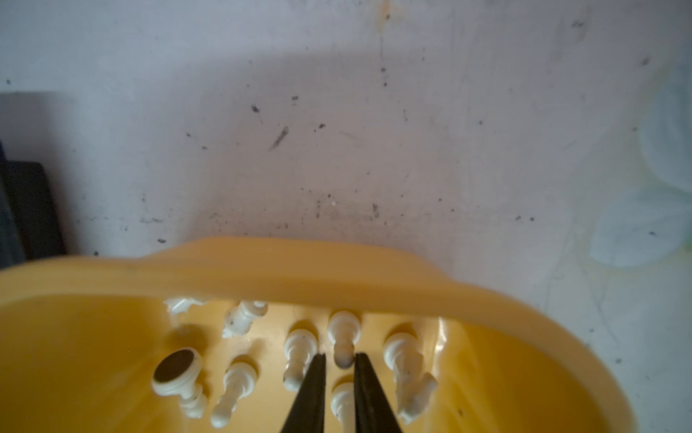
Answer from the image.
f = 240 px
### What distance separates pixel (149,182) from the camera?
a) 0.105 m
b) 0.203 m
a

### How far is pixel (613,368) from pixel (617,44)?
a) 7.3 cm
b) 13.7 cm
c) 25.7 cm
b

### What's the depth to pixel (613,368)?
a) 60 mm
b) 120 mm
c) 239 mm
b

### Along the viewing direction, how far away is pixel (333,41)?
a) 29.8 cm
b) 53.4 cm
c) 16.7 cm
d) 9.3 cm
d

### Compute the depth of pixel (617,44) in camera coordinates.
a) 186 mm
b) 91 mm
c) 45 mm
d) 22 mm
b

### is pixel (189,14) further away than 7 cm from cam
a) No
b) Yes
b

